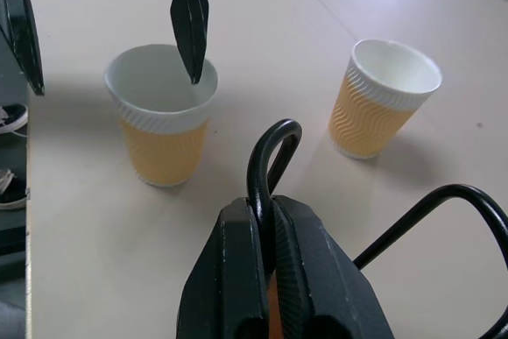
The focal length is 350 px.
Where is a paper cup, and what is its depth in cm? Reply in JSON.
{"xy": [138, 71], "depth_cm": 24.3}
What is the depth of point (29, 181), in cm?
26.1
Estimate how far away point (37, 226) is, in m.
0.240
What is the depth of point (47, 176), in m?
0.267
